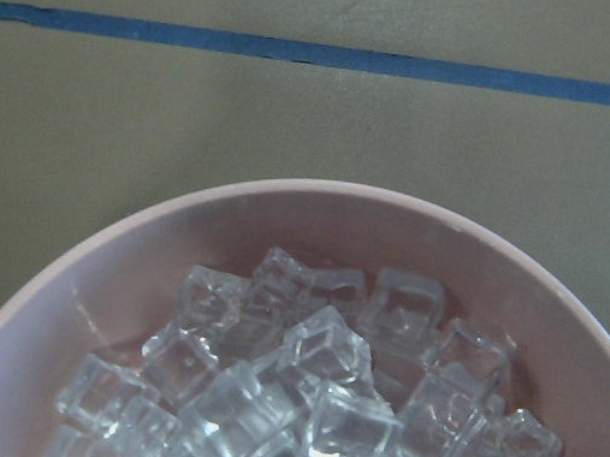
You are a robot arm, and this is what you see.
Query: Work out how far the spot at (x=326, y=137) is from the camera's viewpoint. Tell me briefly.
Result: The camera is 25.0 centimeters from the spot at (x=326, y=137).
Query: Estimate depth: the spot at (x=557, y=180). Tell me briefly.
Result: It's 24.5 centimeters away.
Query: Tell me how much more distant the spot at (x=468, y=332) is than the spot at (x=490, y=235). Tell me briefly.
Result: 3.8 centimeters more distance.
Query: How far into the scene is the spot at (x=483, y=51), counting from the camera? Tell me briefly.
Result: 25.4 centimeters.
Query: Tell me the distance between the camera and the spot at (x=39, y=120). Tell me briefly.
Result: Depth: 25.4 centimeters.
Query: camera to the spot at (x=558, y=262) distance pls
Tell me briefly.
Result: I'd estimate 24.0 centimeters.
